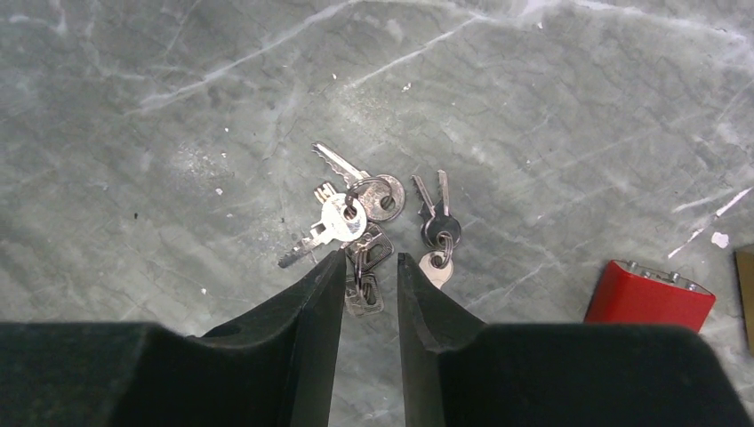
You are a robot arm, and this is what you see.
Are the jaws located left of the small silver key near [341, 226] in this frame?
no

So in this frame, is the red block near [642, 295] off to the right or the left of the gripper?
right

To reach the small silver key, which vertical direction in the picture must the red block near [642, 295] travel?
up

